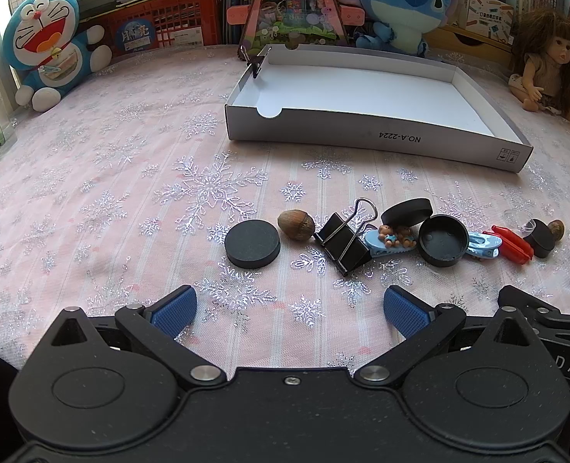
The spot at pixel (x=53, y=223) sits 7 in from the camera.
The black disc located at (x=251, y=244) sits 7 in from the camera.
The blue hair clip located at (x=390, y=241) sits 6 in from the camera.
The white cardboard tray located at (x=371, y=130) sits 9 in from the camera.
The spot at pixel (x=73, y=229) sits 7 in from the camera.
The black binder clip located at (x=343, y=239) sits 7 in from the camera.
